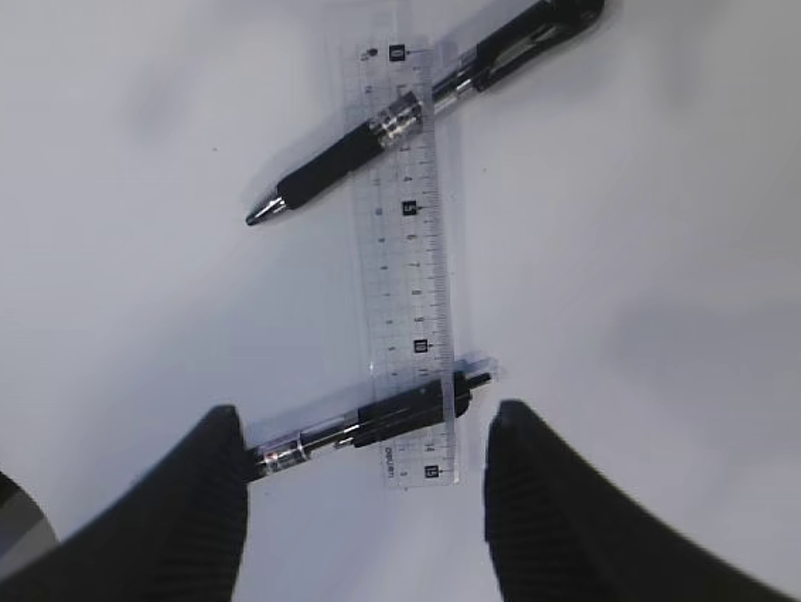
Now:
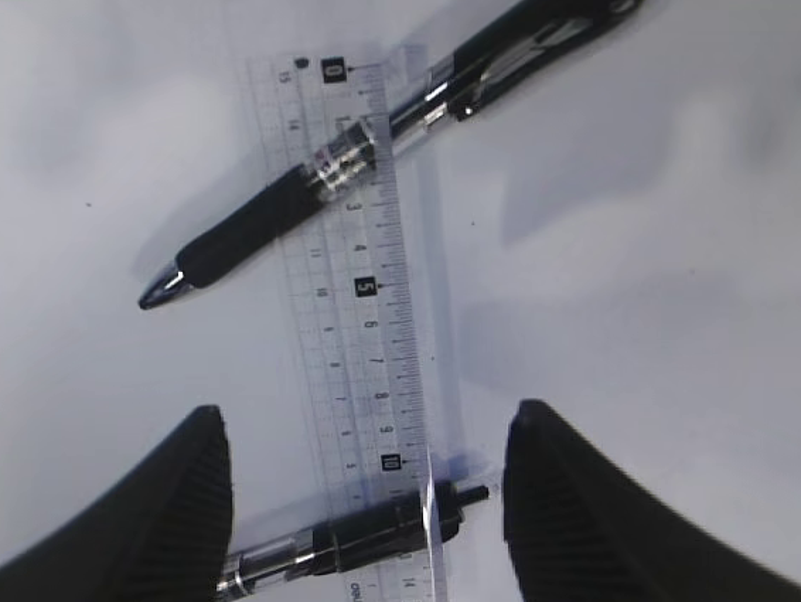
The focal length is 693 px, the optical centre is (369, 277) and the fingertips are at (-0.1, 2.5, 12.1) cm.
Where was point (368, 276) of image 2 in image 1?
[412, 200]
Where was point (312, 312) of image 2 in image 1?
[370, 228]
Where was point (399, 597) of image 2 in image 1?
[422, 459]
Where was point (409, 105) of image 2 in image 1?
[446, 79]
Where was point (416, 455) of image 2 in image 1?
[439, 342]
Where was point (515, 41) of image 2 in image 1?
[518, 39]
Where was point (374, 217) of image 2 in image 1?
[418, 156]
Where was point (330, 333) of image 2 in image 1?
[382, 245]
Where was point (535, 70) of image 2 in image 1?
[531, 58]
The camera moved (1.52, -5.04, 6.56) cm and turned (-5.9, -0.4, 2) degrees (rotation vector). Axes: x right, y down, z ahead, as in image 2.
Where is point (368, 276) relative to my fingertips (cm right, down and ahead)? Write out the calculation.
Match in image 1: (412, 200)
Lens distortion: small
Corrected for the turn = (412, 200) rotated by (5.9, 0.4, -2) degrees = (414, 125)
Disparity in y = 125 - 276 = -151 px
Pixels from centre = 125 - 277 = -152 px
Depth = (focal length * move down - pixels from centre * move ahead) / disparity = (693 * (-5.04) - (-152) * 6.56) / (-151) = (-3492.72 - (-997.12)) / (-151) = -2495.6 / (-151) = 16.5 cm
Right of the camera = (x - centre x) * depth / focal length = (368 - 369) * 16.5 / 693 = 0.0 cm
Down from the camera = (y - centre y) * depth / focal length = (276 - 277) * 16.5 / 693 = 0.0 cm
From the fingertips = (right, down, depth) - fingertips = (0.0, 0.0, 16.5) - (-0.1, 2.5, 12.1) = (0.1, -2.5, 4.4) cm
Would closing now pinch that exact spot? no
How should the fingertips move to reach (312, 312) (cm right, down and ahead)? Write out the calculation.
Match in image 1: (370, 228)
Lens distortion: small
Corrected for the turn = (370, 228) rotated by (5.9, 0.4, -2) degrees = (372, 155)
Disparity in y = 155 - 312 = -157 px
Pixels from centre = 155 - 277 = -122 px
Depth = (focal length * move down - pixels from centre * move ahead) / disparity = (693 * (-5.04) - (-122) * 6.56) / (-157) = (-3492.72 - (-800.32)) / (-157) = -2692.4 / (-157) = 17.1 cm
Right of the camera = (x - centre x) * depth / focal length = (312 - 369) * 17.1 / 693 = -1.4 cm
Down from the camera = (y - centre y) * depth / focal length = (312 - 277) * 17.1 / 693 = 0.9 cm
From the fingertips = (right, down, depth) - fingertips = (-1.4, 0.9, 17.1) - (-0.1, 2.5, 12.1) = (-1.3, -1.6, 5.0) cm
Would closing now pinch that exact spot? no
